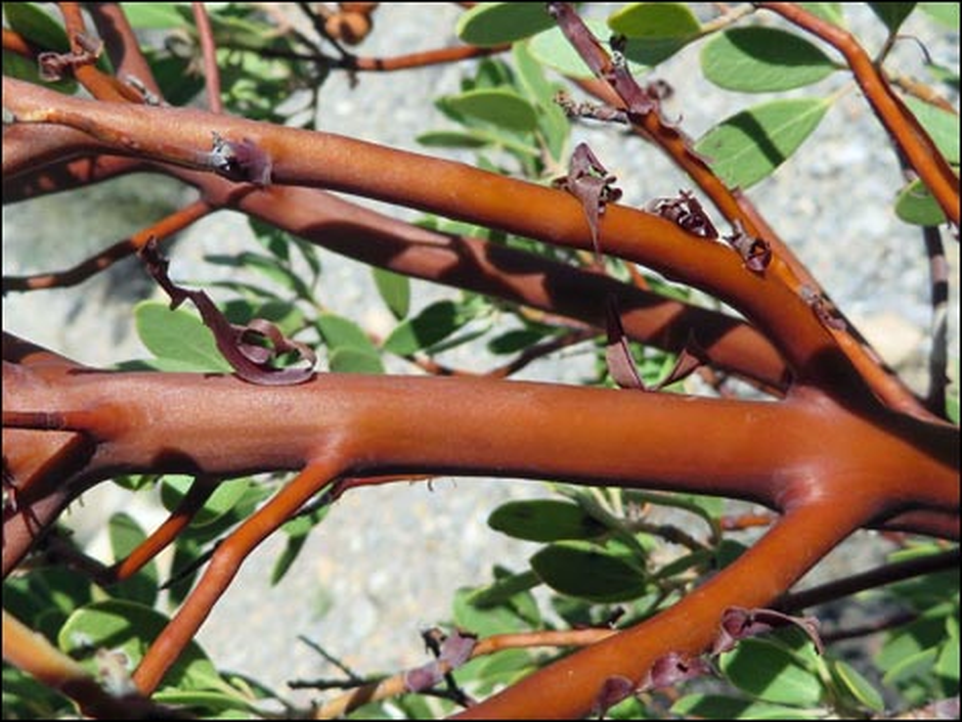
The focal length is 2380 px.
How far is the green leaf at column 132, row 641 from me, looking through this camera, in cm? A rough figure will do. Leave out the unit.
47

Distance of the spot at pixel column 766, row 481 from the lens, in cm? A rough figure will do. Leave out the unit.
37

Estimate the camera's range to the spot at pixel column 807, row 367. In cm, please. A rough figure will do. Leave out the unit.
38

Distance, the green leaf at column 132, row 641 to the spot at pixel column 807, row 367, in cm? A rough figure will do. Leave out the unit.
16

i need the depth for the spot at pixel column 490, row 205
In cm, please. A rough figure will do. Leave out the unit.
35

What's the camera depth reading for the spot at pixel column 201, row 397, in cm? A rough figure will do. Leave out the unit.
33

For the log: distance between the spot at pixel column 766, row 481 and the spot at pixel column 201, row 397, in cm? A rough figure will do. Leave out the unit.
9

